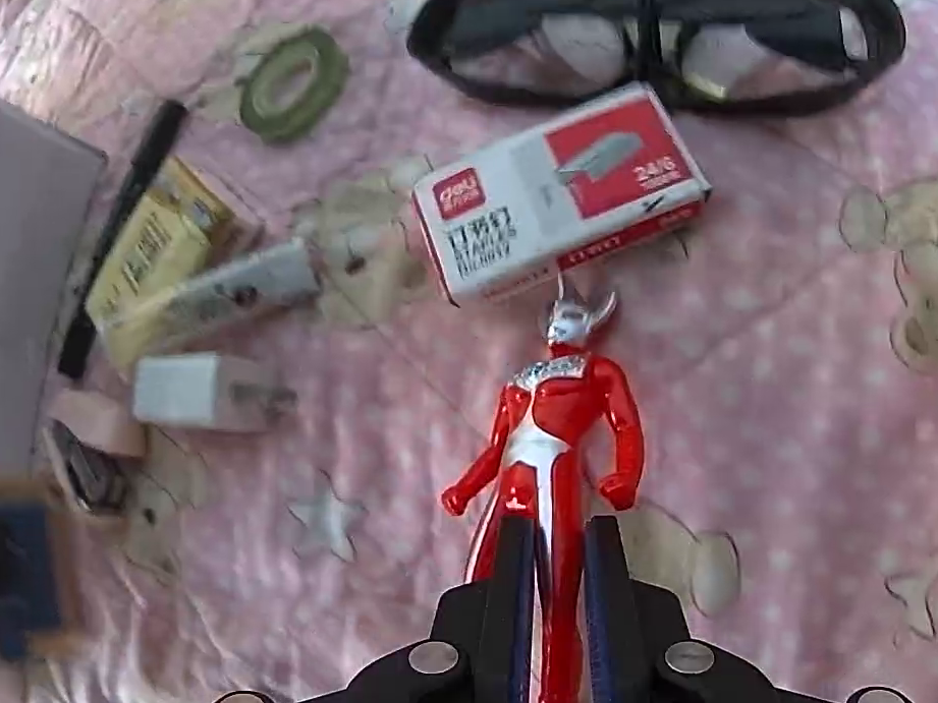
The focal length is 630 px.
If I put my fingers on the right side of the red-white pack, from the camera's view, are they between the red-white pack and the green tape roll?

no

In which direction, right or left, would the green tape roll travel across the frame if it were taken away from the middle?

left

